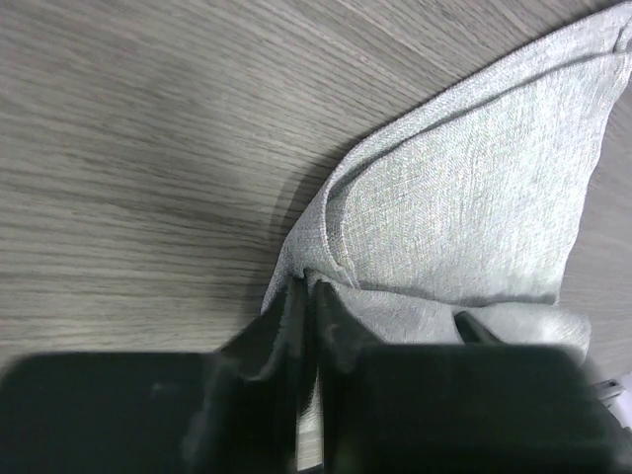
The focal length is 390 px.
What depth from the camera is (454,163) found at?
0.160 m

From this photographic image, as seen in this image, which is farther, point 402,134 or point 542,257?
point 542,257

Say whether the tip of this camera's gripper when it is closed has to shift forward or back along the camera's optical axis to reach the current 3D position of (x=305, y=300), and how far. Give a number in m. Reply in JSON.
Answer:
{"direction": "back", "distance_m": 0.034}

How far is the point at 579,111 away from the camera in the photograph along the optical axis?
0.602ft

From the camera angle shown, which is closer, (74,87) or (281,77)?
(74,87)

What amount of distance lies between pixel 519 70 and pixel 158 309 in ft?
0.539

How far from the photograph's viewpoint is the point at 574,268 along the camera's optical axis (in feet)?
0.952

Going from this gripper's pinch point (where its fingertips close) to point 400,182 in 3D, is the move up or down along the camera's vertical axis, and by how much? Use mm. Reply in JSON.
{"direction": "up", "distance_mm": 40}

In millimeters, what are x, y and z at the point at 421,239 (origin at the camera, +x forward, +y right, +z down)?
(174, 47, 0)

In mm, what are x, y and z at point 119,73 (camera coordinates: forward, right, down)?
(91, -46, -39)

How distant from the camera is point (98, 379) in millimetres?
32

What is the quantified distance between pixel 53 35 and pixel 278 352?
8.2cm

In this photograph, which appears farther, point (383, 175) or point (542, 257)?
point (542, 257)

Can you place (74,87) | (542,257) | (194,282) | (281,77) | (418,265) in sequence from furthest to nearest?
(542,257) > (418,265) > (194,282) > (281,77) > (74,87)

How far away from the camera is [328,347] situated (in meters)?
0.080

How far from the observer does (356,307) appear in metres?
0.162

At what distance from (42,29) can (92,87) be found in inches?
0.53

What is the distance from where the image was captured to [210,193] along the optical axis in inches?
4.62

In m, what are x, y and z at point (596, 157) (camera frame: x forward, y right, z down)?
(0.209, 0.153, -0.045)

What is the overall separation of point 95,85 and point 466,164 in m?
0.137

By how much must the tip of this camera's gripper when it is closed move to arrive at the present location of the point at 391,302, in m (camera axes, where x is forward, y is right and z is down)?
(0.025, 0.037, 0.010)

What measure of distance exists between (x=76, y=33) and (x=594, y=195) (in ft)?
0.921

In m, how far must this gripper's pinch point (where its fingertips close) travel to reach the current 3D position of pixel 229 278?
0.030

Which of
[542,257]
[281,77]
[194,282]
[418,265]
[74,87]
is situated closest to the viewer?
[74,87]

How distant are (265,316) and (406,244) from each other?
89mm

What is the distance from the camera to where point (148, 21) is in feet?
0.289

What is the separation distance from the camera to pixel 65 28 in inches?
3.22
